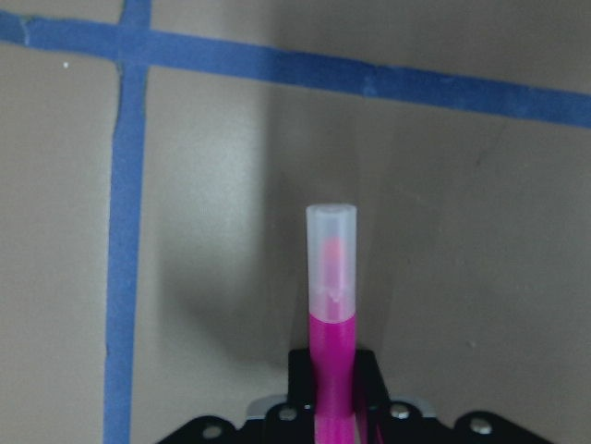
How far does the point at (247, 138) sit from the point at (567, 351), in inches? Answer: 5.4
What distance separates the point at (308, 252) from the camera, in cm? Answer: 14.3
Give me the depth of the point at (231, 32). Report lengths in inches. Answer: 5.1
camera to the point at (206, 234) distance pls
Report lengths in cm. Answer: 14.4
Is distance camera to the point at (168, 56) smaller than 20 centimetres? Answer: yes
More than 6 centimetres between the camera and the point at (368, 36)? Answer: yes
